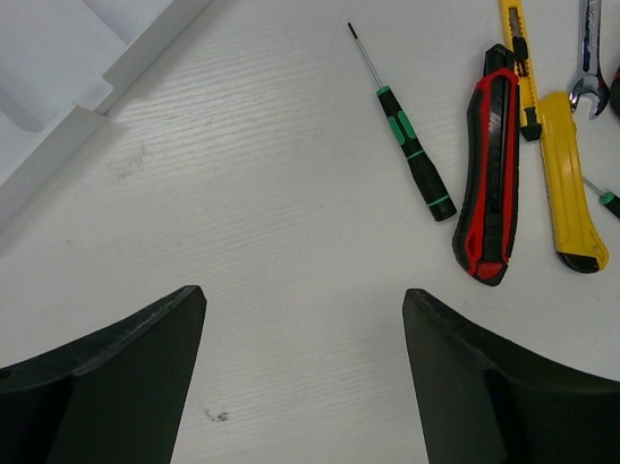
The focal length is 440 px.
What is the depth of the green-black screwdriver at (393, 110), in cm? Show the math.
Physical size ~ 14.6 cm
Endpoints: (349, 23), (447, 218)
Size in pixels = sqrt((447 - 349)**2 + (218 - 23)**2) = 218 px
Distance from the camera = focal length * physical size / size in pixels = 440 * 14.6 / 218 = 29.5 cm
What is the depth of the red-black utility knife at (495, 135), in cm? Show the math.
Physical size ~ 15.5 cm
Endpoints: (479, 281), (505, 48)
Size in pixels = sqrt((505 - 479)**2 + (281 - 48)**2) = 234 px
Distance from the camera = focal length * physical size / size in pixels = 440 * 15.5 / 234 = 29.1 cm
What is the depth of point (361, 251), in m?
0.31
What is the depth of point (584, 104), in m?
0.30
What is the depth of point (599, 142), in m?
0.31
